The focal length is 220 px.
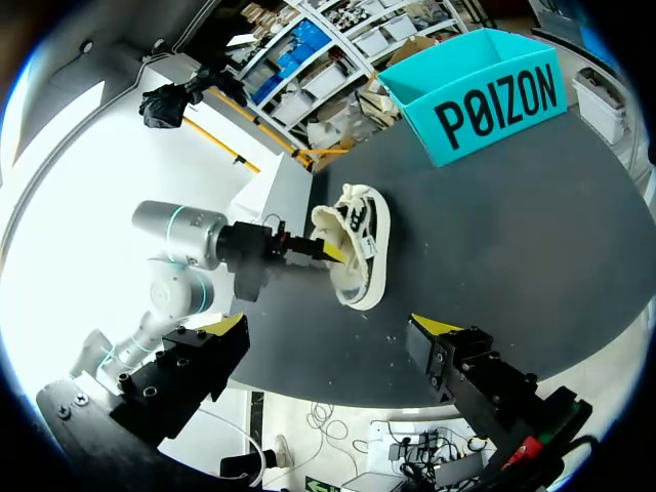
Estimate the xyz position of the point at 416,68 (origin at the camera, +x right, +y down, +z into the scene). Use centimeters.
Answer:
(23.6, -47.4, 40.6)

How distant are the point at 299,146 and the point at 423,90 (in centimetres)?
221.2

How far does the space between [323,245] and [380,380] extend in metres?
0.229

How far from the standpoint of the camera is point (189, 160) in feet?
4.937

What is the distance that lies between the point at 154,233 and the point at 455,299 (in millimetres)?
473

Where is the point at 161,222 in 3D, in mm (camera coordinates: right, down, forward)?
(-270, -33, 271)

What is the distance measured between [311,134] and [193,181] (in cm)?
158.1

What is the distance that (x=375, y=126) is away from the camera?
5.499ft

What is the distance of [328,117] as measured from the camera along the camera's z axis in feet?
7.202

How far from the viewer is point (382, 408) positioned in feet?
0.824

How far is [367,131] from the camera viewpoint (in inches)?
69.42

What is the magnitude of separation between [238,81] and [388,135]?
1.904 metres

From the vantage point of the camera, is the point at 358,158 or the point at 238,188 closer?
the point at 358,158

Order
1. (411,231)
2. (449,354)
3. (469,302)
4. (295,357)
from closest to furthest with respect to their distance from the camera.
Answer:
1. (449,354)
2. (469,302)
3. (411,231)
4. (295,357)

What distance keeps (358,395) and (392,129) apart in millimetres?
656

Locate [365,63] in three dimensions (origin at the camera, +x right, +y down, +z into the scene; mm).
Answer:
(343, -1712, 1504)

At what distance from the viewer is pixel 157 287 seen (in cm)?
26.3

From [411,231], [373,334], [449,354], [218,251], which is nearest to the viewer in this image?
[449,354]

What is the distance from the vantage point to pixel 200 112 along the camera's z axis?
1.627 m

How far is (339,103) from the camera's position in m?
2.116

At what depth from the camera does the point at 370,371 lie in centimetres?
29.4

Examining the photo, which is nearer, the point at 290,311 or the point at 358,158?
the point at 290,311
